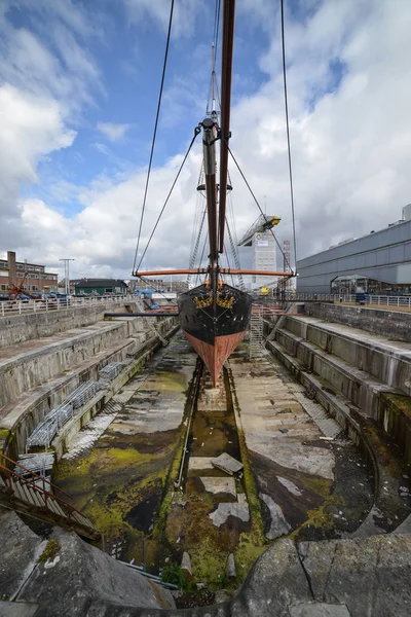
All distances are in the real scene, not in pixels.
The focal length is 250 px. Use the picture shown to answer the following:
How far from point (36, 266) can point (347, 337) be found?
194 feet

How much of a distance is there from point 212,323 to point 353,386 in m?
7.01

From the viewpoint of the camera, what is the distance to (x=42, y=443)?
24.7ft

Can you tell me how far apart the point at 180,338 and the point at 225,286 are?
17684 millimetres

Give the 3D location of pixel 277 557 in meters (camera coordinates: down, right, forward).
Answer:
(2.66, 0.77, 2.68)

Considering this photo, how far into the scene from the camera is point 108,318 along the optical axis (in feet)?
80.0

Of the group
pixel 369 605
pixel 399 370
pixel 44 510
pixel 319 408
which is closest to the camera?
pixel 369 605

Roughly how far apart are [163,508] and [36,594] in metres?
4.86

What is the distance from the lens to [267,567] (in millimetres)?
2586

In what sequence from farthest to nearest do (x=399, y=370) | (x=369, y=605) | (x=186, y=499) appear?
(x=399, y=370)
(x=186, y=499)
(x=369, y=605)

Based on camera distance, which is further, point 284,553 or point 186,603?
point 186,603

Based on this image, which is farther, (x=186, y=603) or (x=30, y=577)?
(x=186, y=603)

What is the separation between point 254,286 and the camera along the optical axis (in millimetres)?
67562

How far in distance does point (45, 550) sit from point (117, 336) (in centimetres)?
1778

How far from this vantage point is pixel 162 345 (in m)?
27.2

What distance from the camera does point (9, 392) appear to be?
334 inches

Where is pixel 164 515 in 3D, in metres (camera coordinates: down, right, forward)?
(5.27, -1.03, 6.41)

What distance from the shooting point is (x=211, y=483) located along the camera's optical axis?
294 inches

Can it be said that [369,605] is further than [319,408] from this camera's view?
No

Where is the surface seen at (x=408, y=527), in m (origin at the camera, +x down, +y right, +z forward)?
(3.92, 3.65, 4.52)

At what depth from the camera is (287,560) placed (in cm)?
265

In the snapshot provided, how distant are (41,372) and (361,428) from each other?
12.3m

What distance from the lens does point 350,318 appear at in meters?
18.8
